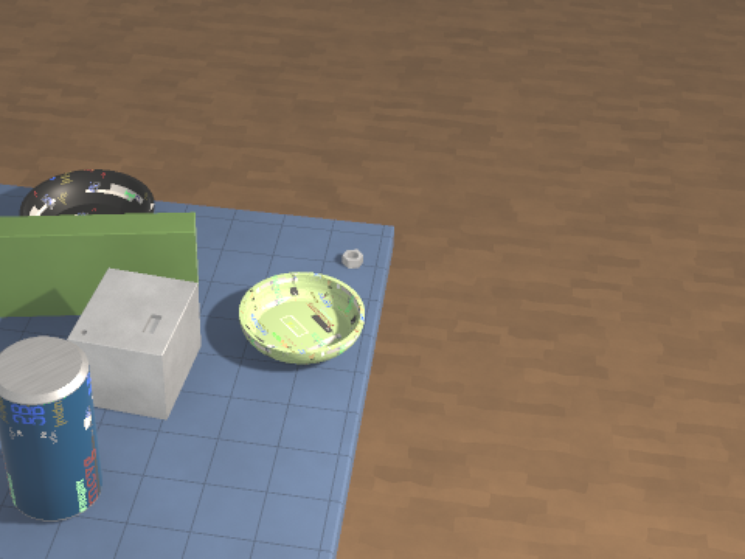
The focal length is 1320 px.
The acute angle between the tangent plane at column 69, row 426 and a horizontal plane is 90 degrees.
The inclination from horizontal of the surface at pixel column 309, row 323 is 0 degrees.
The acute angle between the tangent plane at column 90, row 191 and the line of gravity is 43 degrees.
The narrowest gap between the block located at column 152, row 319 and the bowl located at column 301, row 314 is 3.2 centimeters.
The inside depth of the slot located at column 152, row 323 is 0.4 centimeters.
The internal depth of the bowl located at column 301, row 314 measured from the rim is 2.0 centimeters.
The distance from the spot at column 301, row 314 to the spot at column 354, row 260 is 8.5 centimeters.
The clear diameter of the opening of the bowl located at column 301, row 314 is 9.5 centimeters.
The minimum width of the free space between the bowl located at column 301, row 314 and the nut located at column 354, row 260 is 5.0 centimeters.
